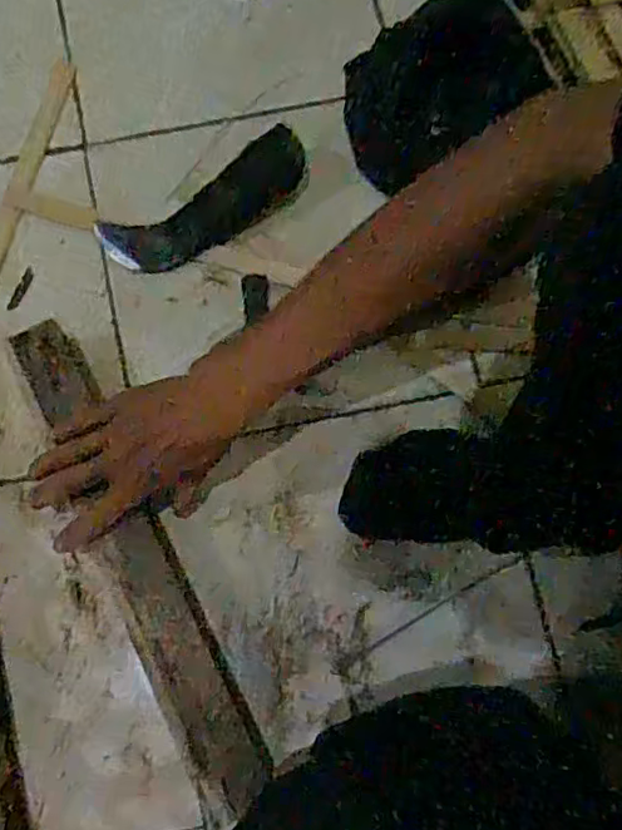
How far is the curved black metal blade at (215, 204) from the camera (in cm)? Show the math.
Opposite edges: (111, 258), (305, 152)
Physical size: about 19.3 cm
Apparent size = sqrt((305 - 111)^2 + (258 - 152)^2) = 221 px
Focal length: about 720 px
Distance from the camera = focal length * physical size / apparent size = 720 * 19.3 / 221 = 62.9 cm
